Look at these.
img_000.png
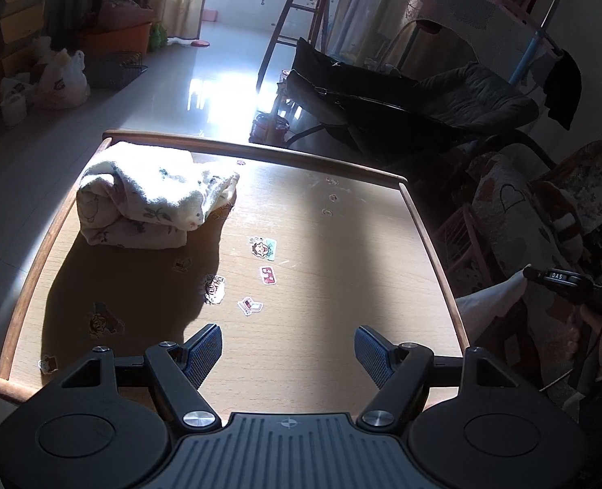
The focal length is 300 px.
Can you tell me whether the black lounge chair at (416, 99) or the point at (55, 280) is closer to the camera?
The point at (55, 280).

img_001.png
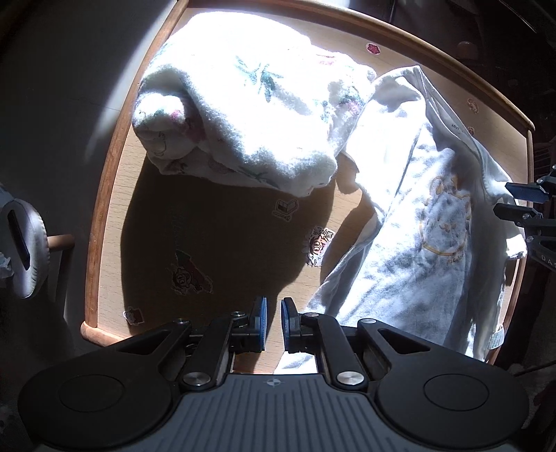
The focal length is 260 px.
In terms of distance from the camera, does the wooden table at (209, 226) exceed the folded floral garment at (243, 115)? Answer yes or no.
Yes.

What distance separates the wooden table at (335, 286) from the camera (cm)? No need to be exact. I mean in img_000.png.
32 centimetres.

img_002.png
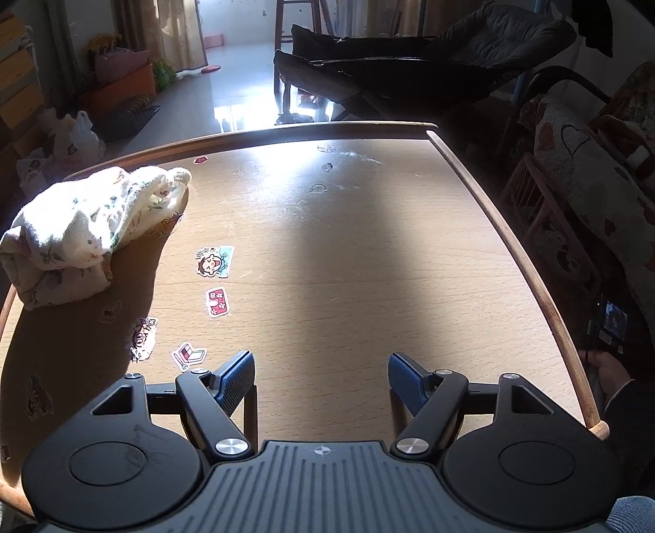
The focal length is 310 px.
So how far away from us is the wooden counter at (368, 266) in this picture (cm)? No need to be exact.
21 centimetres.

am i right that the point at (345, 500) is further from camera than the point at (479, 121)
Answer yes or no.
No.

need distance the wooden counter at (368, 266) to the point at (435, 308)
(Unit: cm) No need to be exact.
5 centimetres.

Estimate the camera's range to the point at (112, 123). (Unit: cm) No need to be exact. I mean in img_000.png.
111 centimetres.

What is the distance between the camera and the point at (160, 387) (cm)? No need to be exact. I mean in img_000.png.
7 centimetres.

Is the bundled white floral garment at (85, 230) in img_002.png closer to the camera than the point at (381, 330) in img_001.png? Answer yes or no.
No.

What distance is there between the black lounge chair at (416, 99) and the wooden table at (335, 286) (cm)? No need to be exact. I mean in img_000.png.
99 centimetres.

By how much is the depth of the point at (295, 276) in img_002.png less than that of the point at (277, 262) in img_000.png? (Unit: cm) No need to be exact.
11 centimetres.

